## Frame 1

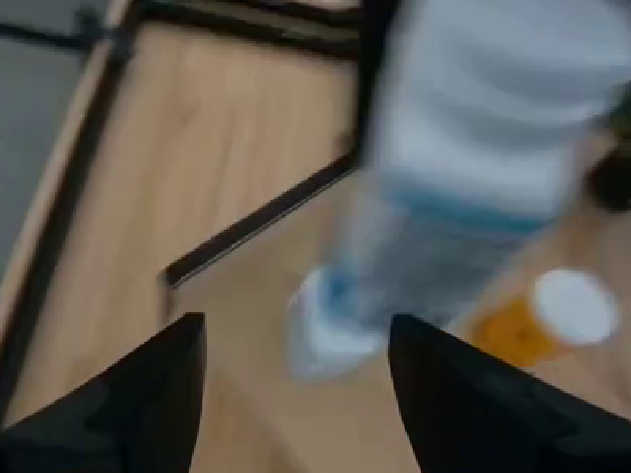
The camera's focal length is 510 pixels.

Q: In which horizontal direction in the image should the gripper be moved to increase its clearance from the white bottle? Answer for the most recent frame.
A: left
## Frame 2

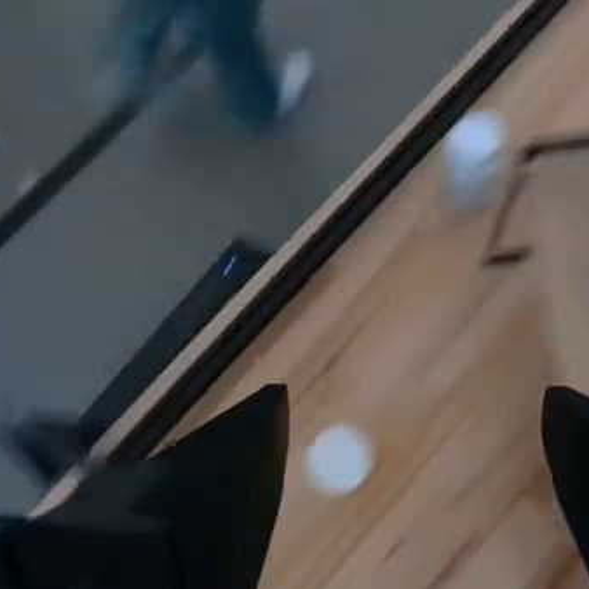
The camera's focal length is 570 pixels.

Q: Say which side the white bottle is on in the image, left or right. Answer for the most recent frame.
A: right
